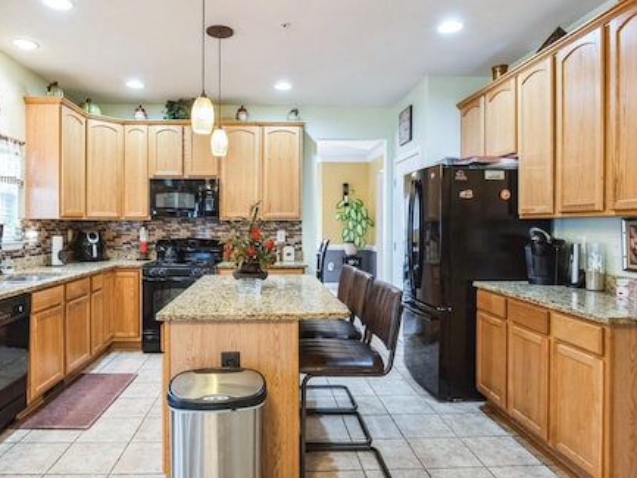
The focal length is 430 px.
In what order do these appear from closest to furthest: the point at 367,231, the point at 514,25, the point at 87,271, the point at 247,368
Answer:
the point at 247,368, the point at 514,25, the point at 87,271, the point at 367,231

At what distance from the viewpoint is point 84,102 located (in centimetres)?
437

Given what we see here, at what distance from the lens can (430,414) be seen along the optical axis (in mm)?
3053

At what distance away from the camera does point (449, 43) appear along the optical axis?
3225 mm

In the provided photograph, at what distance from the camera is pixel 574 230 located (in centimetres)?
306

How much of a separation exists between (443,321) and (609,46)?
191 centimetres

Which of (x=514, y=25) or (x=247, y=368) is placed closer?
(x=247, y=368)

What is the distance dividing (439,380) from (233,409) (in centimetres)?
202

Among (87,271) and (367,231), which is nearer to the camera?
(87,271)

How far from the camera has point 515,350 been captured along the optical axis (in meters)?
2.73

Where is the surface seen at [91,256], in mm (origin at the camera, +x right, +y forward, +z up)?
(-2394, 4331, -183)

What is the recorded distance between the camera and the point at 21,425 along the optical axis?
2629 mm

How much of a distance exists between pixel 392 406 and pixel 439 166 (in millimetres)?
1726

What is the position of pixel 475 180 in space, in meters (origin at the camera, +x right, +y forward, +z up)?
(1.10, 3.14, 0.43)

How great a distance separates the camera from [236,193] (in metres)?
4.50

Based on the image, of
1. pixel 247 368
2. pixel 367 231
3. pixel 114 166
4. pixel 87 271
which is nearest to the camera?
pixel 247 368

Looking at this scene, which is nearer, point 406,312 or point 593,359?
point 593,359

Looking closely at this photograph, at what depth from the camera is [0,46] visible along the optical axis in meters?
3.03

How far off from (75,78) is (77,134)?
1.73 ft

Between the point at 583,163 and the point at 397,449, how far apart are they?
6.31 ft

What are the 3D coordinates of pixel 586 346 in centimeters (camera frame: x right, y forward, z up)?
(124, 217, -50)

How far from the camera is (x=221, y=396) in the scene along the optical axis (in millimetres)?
1623

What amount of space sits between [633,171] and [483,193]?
38.9 inches
